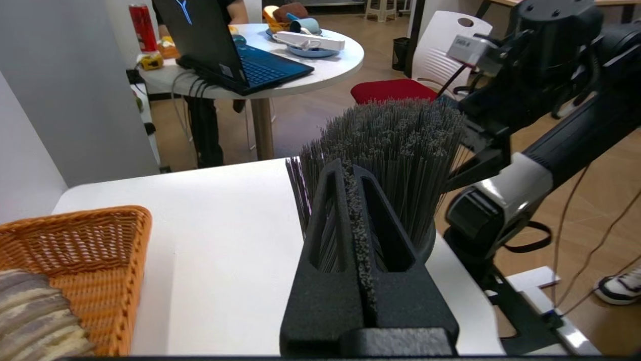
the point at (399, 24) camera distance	436.0 cm
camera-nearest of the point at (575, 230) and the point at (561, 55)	The point at (561, 55)
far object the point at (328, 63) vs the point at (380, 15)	The point at (380, 15)
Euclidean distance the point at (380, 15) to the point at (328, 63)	407.2 cm
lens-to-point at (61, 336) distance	29.5 cm
